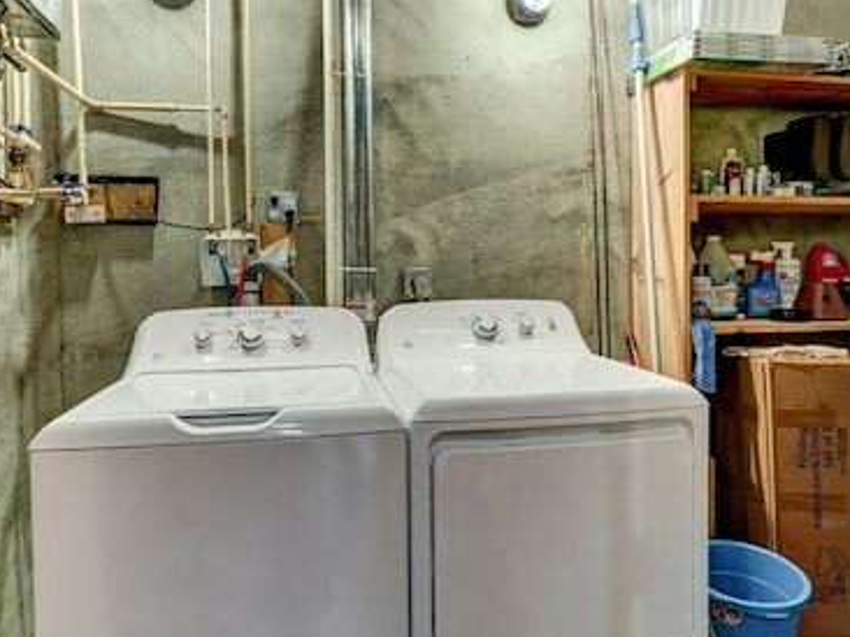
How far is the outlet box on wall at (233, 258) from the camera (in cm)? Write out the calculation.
Opposite edges: (199, 249), (258, 249)
Real size: about 21.1 cm
Size in pixels = 258 - 199 = 59 px
Focal length: about 600 px
Distance from the camera = focal length * real size / size in pixels = 600 * 21.1 / 59 = 214.6 cm
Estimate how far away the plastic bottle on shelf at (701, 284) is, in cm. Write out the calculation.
Opposite edges: (699, 261), (699, 312)
Real size: about 18.5 cm
Size in pixels = 312 - 261 = 51 px
Distance from the camera = focal length * real size / size in pixels = 600 * 18.5 / 51 = 217.6 cm
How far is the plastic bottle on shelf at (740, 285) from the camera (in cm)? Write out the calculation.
Opposite edges: (735, 252), (741, 315)
Real size: about 23.9 cm
Size in pixels = sqrt((741 - 735)^2 + (315 - 252)^2) = 63 px
Distance from the camera = focal length * real size / size in pixels = 600 * 23.9 / 63 = 227.6 cm
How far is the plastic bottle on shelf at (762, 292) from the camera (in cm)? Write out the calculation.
Opposite edges: (760, 261), (764, 318)
Real size: about 21.3 cm
Size in pixels = sqrt((764 - 760)^2 + (318 - 261)^2) = 57 px
Distance from the camera = focal length * real size / size in pixels = 600 * 21.3 / 57 = 224.2 cm
